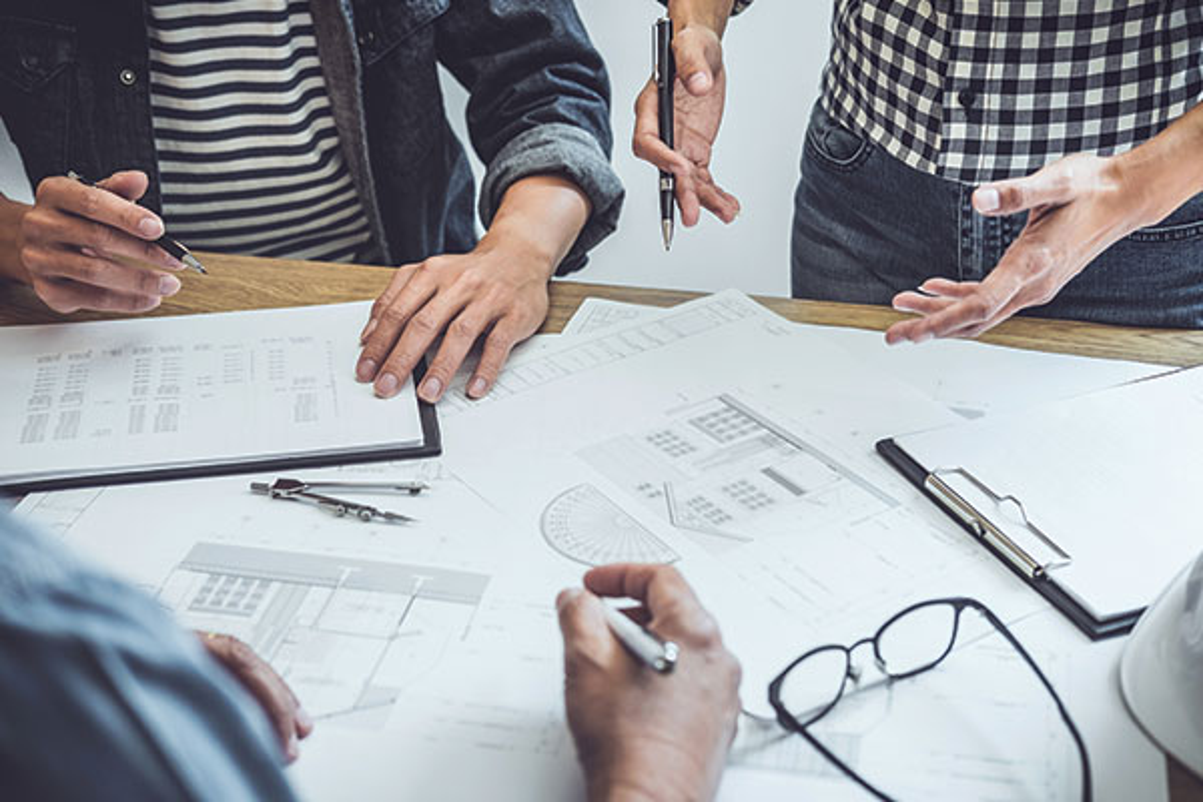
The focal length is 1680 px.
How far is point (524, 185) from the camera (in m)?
1.327
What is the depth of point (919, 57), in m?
1.256
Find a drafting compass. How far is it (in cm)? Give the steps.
Location: (341, 504)
Edge pixels: (251, 488), (428, 488)
Span in the image = 428 − 251 = 177 px
Physical span ≈ 11.1 cm
Depth = focal length × physical span / span in the image = 1680 × 11.1 / 177 = 105.4 cm
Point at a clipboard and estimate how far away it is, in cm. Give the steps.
Location: (1003, 540)
Edge pixels: (883, 440), (1125, 634)
Span in the image = √((1125 − 883)² + (634 − 440)²) = 310 px
Physical span ≈ 18.5 cm
Depth = focal length × physical span / span in the image = 1680 × 18.5 / 310 = 100.3 cm
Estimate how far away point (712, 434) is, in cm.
110.0
